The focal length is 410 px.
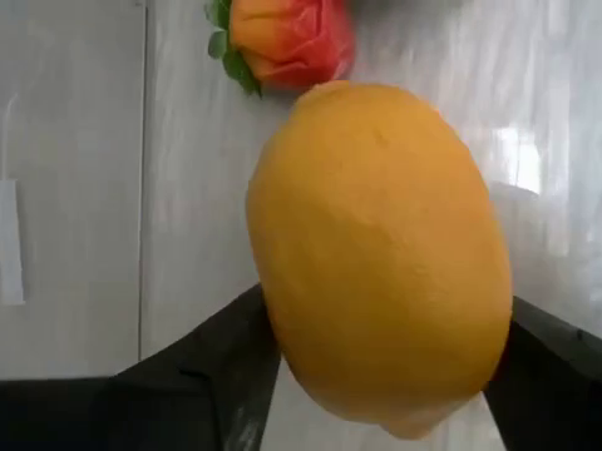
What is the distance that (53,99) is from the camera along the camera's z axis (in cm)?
15.1

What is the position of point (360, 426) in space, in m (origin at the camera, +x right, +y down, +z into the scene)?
(0.018, 0.060, 0.120)

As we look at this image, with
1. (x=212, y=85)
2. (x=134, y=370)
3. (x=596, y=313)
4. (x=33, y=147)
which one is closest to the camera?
(x=134, y=370)

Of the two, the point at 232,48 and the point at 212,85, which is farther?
the point at 212,85

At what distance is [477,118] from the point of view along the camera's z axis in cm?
11.0

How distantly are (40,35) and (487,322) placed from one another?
0.172m

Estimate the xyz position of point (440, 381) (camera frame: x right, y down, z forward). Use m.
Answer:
(0.025, 0.028, 0.070)

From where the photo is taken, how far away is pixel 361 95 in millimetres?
77

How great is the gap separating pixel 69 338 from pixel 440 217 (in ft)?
0.454

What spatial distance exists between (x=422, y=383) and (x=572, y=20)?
0.338 feet

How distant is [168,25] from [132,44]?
0.015m

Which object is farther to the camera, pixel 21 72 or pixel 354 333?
pixel 21 72

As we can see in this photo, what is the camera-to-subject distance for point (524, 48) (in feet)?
0.351

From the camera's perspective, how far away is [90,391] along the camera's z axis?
3.8cm

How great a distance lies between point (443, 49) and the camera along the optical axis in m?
0.113

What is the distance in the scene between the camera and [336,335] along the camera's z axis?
0.074 m

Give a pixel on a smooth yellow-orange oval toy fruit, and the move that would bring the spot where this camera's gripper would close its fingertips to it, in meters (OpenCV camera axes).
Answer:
[379,256], offset (-0.005, -0.014, -0.039)

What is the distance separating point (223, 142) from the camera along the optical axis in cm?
13.2
